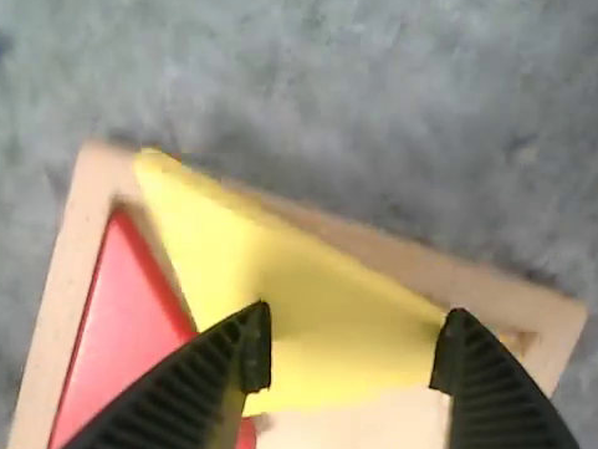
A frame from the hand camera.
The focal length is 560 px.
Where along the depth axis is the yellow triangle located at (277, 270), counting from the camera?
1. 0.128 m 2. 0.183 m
1
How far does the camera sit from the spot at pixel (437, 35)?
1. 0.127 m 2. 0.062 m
1
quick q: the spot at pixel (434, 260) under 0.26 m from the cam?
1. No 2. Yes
2
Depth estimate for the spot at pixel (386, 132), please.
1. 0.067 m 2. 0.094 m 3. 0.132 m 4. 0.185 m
3
